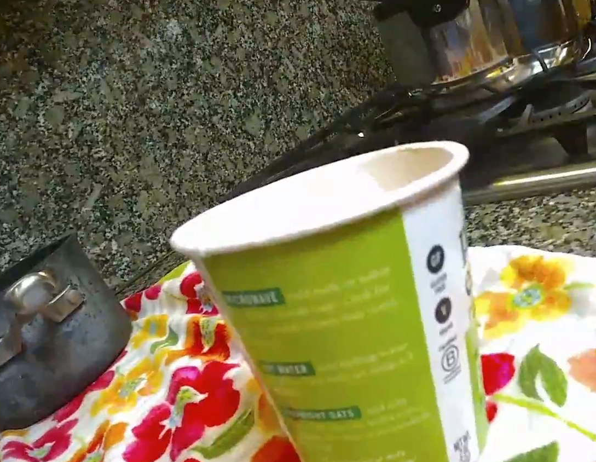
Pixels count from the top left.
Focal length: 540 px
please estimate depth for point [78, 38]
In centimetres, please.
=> I'd say 65.0 cm.
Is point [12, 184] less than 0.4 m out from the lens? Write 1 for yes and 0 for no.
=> 0
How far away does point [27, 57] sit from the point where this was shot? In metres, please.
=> Its depth is about 0.614 m.
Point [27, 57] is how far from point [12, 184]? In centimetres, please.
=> Roughly 14.1 cm in a straight line.
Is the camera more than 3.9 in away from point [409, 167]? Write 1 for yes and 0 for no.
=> 1
